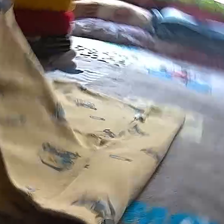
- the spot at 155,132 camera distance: 34.8 centimeters
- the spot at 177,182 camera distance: 25.5 centimeters
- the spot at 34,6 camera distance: 58.0 centimeters
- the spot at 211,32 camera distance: 128.4 centimeters
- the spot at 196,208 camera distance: 22.2 centimeters
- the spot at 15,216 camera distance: 17.3 centimeters
